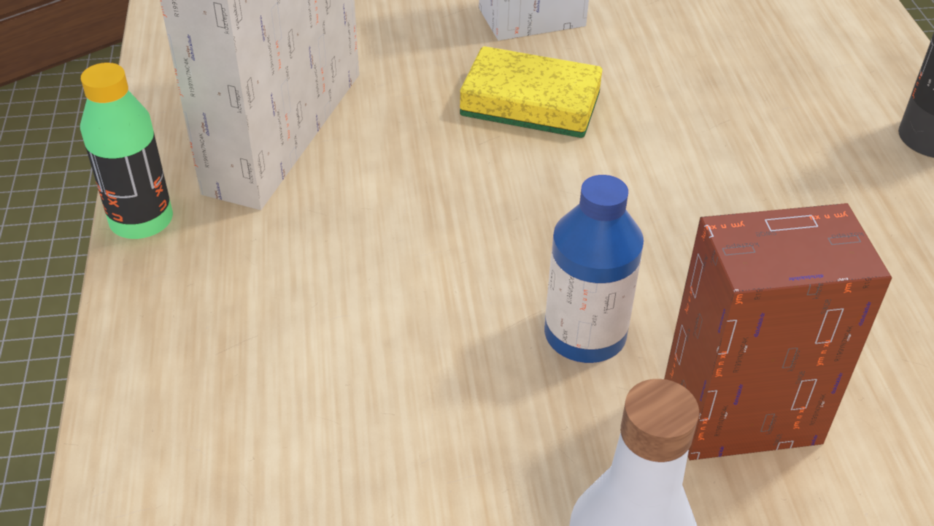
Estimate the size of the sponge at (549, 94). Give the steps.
Real size ≈ 11.5 cm
Endpoints: (465, 79), (595, 103)
Size in pixels = sqrt((595 - 465)^2 + (103 - 79)^2) = 132 px
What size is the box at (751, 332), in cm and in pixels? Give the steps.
Real size ≈ 12.6 cm
Endpoints: (673, 340), (873, 321)
Size in pixels = sqrt((873 - 673)^2 + (340 - 321)^2) = 201 px
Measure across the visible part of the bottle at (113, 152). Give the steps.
Real size ≈ 4.8 cm
Endpoints: (89, 158), (155, 142)
Size in pixels = sqrt((155 - 89)^2 + (158 - 142)^2) = 68 px
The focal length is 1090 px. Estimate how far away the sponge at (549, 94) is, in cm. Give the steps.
Depth = focal length * real size / size in pixels = 1090 * 11.5 / 132 = 95.0 cm
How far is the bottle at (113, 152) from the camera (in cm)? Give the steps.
Depth = focal length * real size / size in pixels = 1090 * 4.8 / 68 = 76.9 cm
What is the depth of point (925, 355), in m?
0.77
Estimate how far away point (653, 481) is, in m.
0.46
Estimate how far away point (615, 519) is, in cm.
47.8
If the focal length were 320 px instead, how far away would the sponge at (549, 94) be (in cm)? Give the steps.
Depth = focal length * real size / size in pixels = 320 * 11.5 / 132 = 27.9 cm
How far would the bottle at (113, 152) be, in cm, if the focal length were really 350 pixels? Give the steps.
Depth = focal length * real size / size in pixels = 350 * 4.8 / 68 = 24.7 cm
